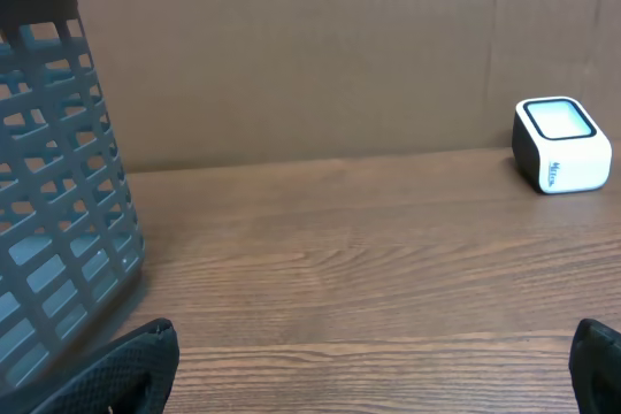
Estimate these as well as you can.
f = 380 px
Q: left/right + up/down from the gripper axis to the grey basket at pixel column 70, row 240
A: 21.3 cm to the left; 6.6 cm down.
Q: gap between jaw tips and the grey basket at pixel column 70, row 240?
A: 27.2 cm.
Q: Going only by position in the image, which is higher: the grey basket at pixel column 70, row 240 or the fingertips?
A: The grey basket at pixel column 70, row 240.
